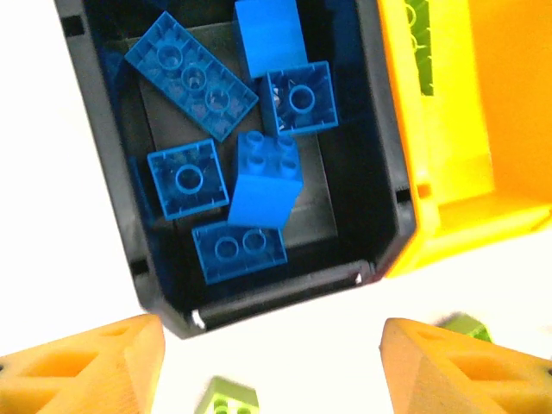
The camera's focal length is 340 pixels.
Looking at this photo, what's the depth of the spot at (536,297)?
260 millimetres
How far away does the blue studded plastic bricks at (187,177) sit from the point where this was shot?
166 millimetres
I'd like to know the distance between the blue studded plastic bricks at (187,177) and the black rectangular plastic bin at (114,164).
45 millimetres
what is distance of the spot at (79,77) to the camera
120 millimetres
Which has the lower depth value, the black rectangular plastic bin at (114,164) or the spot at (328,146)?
The black rectangular plastic bin at (114,164)
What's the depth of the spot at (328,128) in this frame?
175 millimetres
